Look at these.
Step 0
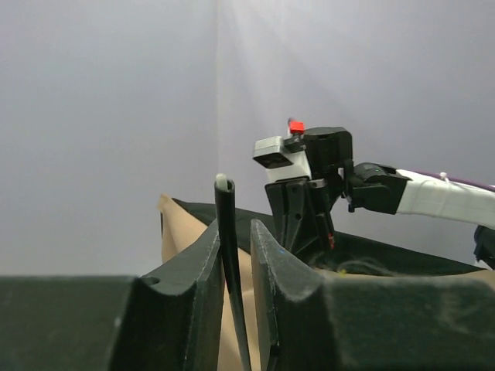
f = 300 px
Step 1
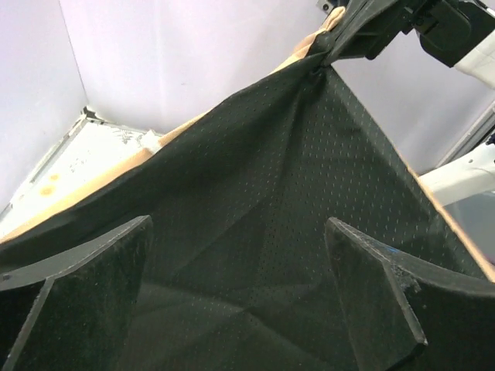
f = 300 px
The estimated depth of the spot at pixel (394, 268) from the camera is 3.4in.
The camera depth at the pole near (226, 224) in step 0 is 4.1in.
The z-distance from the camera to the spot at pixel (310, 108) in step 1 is 10.7in.
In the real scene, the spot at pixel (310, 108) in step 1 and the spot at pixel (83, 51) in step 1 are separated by 28.8in, point to point.
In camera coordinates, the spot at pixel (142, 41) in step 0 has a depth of 28.7in.
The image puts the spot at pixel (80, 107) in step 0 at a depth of 24.9in.
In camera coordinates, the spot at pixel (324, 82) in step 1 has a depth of 10.1in.
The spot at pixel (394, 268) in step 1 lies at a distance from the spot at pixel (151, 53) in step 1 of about 31.0in.
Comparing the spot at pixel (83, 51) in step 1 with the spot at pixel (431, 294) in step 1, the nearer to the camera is the spot at pixel (431, 294) in step 1.
